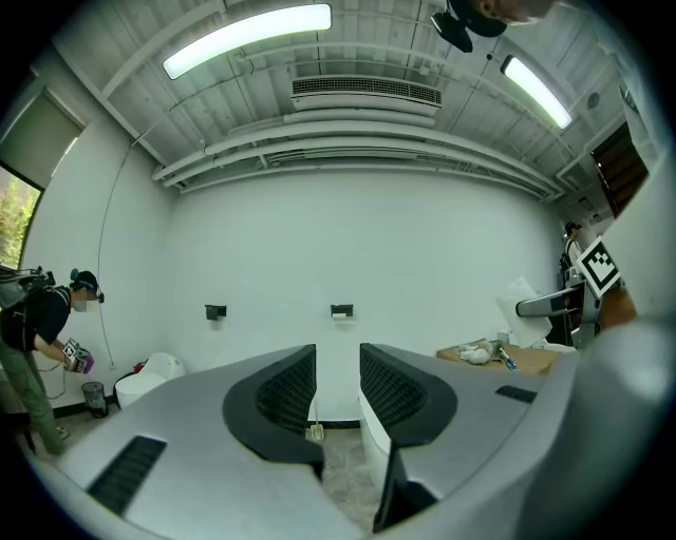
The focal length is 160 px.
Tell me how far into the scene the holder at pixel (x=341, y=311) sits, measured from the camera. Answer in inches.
Maybe 50 inches.

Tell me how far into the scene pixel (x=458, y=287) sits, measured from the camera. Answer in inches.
Maybe 53 inches.

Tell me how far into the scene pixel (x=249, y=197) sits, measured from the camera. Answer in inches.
Maybe 61 inches.

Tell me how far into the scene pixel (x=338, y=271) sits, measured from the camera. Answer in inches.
Maybe 54 inches.

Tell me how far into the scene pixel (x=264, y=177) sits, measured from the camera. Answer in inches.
Maybe 64 inches.

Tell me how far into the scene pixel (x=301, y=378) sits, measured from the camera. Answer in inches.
Maybe 4 inches.

